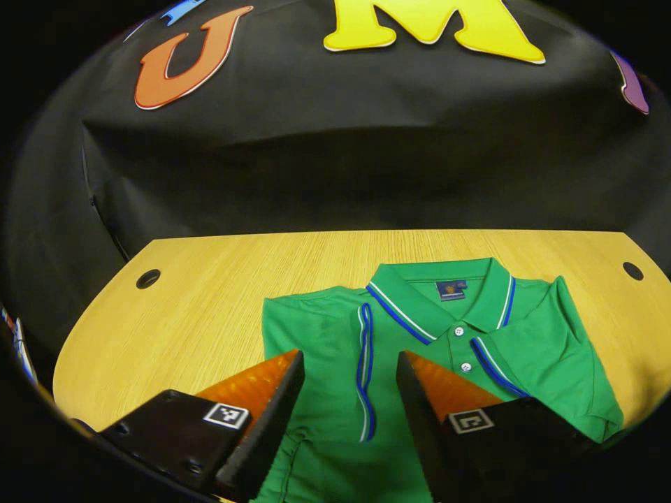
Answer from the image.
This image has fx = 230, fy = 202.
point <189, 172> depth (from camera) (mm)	316
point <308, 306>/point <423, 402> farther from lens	point <308, 306>
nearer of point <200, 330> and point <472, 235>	point <200, 330>
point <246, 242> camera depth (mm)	361
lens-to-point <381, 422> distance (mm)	112
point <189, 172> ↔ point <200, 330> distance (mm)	304
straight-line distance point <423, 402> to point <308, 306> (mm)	160
